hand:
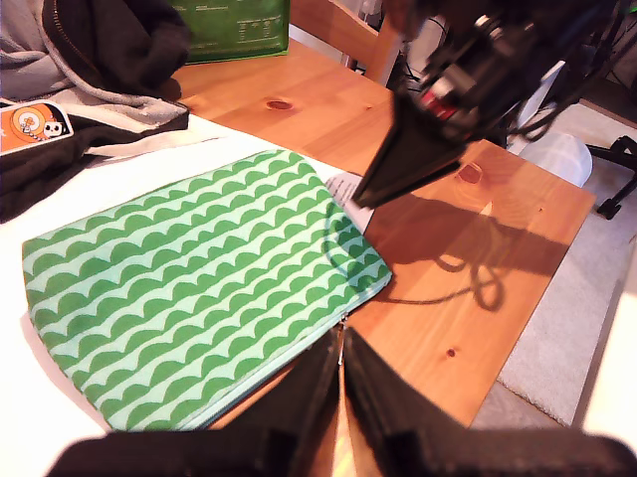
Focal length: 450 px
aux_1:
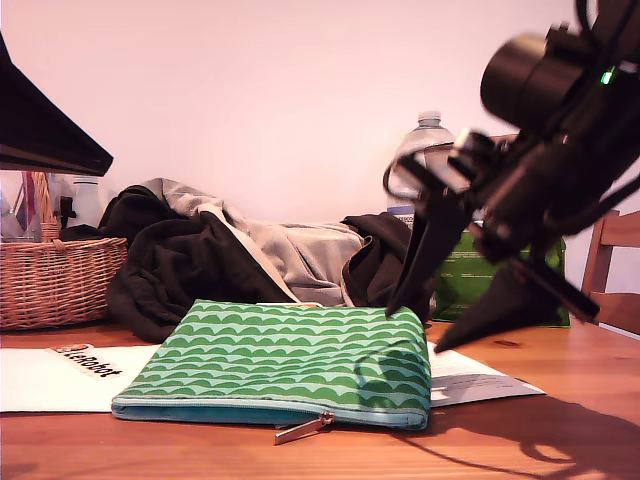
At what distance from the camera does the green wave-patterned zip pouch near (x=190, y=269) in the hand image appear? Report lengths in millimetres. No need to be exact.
I'd estimate 295 millimeters.
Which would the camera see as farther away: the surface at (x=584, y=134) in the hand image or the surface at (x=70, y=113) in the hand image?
It's the surface at (x=584, y=134) in the hand image.
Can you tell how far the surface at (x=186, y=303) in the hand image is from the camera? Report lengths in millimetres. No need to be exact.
About 285 millimeters from the camera.
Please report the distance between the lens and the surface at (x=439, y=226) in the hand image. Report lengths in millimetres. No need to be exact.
Approximately 428 millimeters.
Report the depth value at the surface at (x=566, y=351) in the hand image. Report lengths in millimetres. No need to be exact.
Close to 1334 millimeters.
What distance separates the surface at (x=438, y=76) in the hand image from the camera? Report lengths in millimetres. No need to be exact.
Around 267 millimeters.
